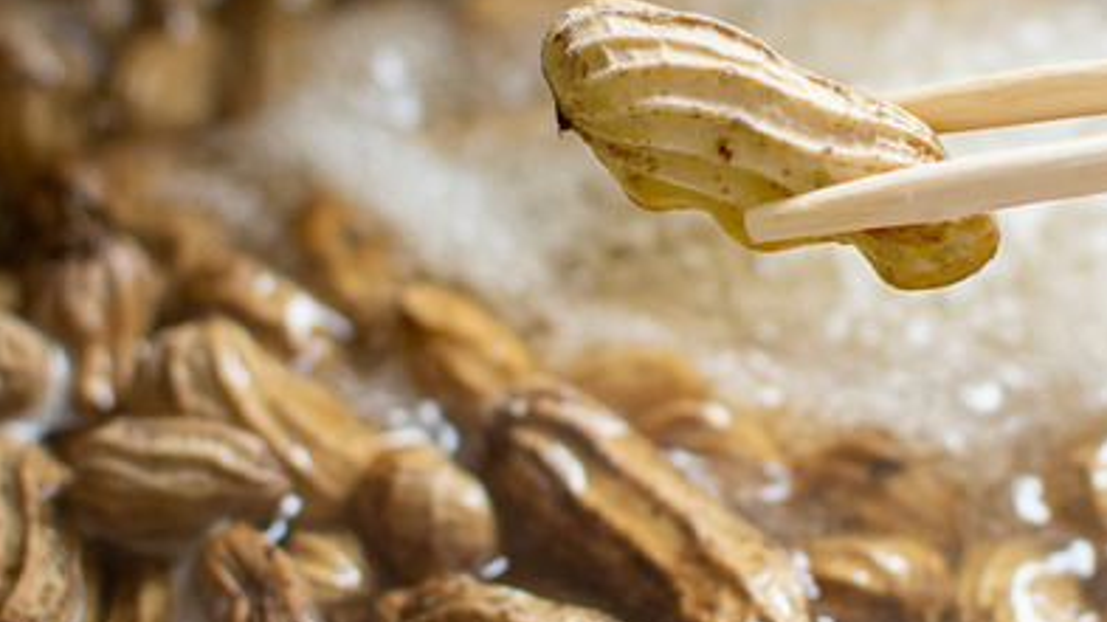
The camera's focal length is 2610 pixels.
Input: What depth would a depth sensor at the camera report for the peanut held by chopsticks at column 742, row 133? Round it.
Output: ~23 cm.
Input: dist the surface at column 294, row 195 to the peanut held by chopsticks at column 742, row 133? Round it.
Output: ~11 cm.
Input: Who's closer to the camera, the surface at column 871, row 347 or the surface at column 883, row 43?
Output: The surface at column 871, row 347.
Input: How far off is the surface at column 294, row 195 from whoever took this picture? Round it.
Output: ~32 cm.
